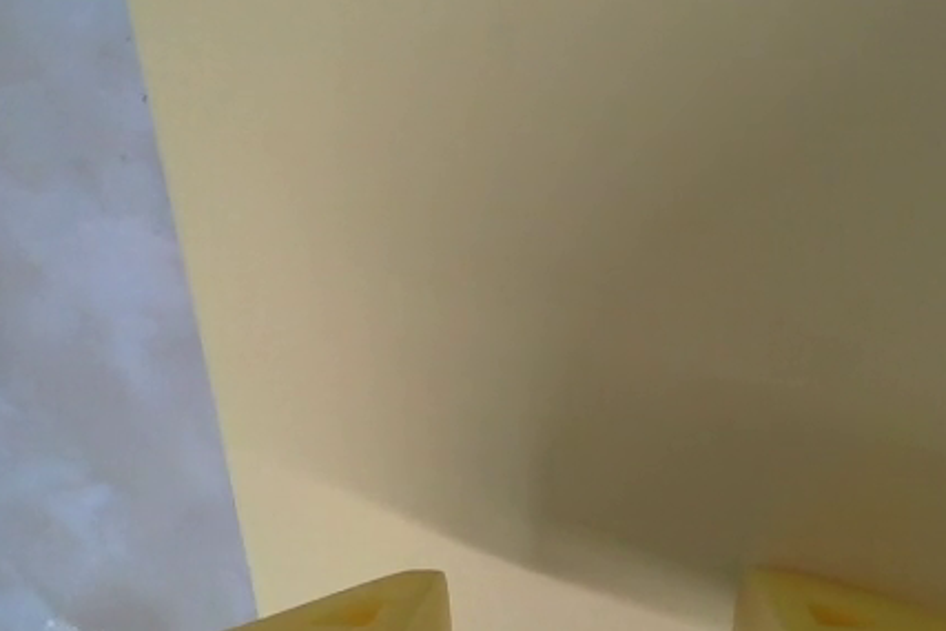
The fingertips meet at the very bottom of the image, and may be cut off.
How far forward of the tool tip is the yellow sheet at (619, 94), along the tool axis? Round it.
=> For the fingertips to be even with the yellow sheet at (619, 94), the arm must advance 1 centimetre.
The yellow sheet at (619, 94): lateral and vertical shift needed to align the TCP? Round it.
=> Pointing the fingers straight at the yellow sheet at (619, 94) calls for a shift of 0 centimetres right and 5 centimetres up.
